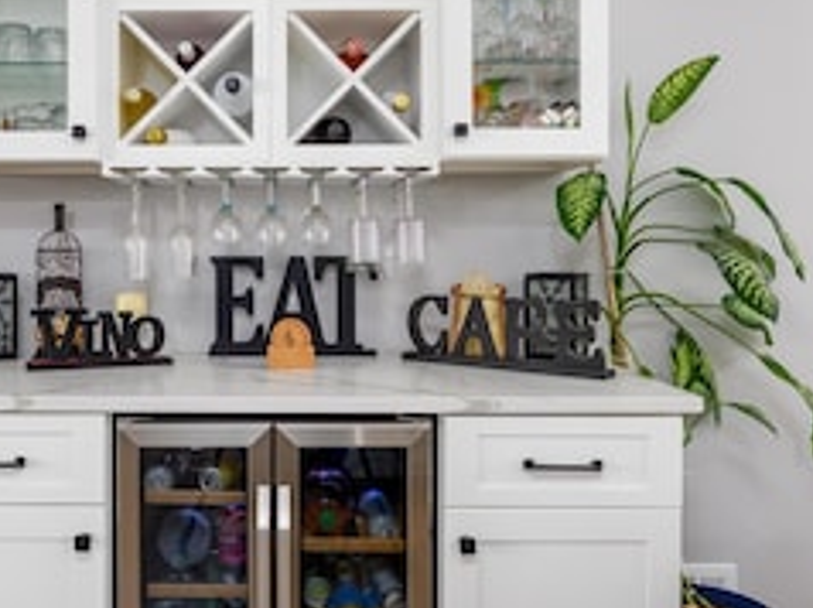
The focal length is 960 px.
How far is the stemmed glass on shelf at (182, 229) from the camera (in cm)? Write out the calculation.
Opposite edges: (176, 175), (184, 283)
True span: about 29.5 cm
Span in pixels = sqrt((184 - 176)^2 + (283 - 175)^2) = 108 px
Depth = focal length * true span / span in pixels = 960 * 29.5 / 108 = 262.2 cm
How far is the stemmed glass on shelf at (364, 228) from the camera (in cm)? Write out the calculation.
Opposite edges: (364, 174), (364, 268)
True span: about 23.8 cm
Span in pixels = 268 - 174 = 94 px
Depth = focal length * true span / span in pixels = 960 * 23.8 / 94 = 243.1 cm
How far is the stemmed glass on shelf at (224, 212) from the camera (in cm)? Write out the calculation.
Opposite edges: (229, 176), (222, 255)
True span: about 21.2 cm
Span in pixels = sqrt((229 - 222)^2 + (255 - 176)^2) = 79 px
Depth = focal length * true span / span in pixels = 960 * 21.2 / 79 = 257.6 cm
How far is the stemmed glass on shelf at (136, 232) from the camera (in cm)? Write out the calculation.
Opposite edges: (131, 178), (143, 285)
True span: about 28.7 cm
Span in pixels = sqrt((143 - 131)^2 + (285 - 178)^2) = 108 px
Depth = focal length * true span / span in pixels = 960 * 28.7 / 108 = 255.1 cm
